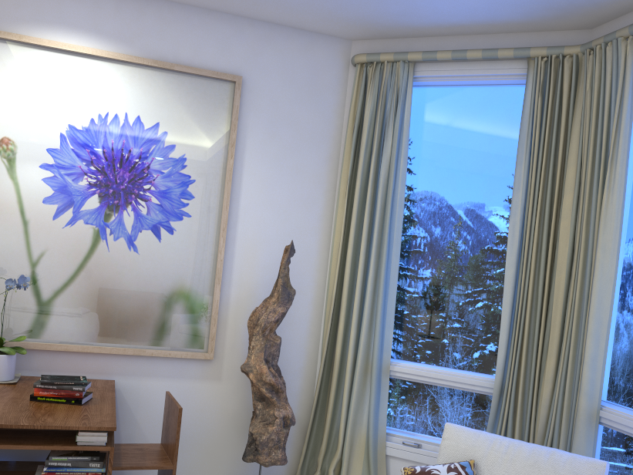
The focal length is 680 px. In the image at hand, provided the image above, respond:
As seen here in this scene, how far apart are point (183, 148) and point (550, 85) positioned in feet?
5.90

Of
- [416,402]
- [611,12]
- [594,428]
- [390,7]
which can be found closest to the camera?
[594,428]

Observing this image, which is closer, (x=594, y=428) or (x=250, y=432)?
(x=594, y=428)

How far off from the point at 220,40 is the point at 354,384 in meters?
1.89

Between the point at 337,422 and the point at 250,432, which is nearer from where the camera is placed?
the point at 250,432

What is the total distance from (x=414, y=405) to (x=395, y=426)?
0.16m

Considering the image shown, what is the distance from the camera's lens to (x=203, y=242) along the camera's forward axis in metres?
3.51

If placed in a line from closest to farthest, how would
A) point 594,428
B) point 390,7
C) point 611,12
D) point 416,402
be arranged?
point 594,428, point 611,12, point 390,7, point 416,402

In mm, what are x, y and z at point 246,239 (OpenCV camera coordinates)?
(-367, 12, 3586)

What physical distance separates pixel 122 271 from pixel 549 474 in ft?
7.14

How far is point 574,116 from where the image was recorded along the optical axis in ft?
10.3

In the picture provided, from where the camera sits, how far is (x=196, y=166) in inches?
138

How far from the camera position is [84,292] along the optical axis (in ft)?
11.0

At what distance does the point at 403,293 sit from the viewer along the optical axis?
359 cm

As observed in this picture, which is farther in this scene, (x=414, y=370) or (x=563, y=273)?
(x=414, y=370)

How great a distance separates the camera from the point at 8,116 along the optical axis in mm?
3258

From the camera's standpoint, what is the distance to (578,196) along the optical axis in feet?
10.1

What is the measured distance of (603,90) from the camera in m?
2.98

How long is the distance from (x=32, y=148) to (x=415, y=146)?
74.7 inches

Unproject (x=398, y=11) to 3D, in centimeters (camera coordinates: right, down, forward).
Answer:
(39, -106, 328)

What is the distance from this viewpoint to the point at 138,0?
11.3ft

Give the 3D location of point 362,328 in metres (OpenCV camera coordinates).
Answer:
(0.24, 0.47, 3.50)

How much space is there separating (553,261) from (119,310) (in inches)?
83.3
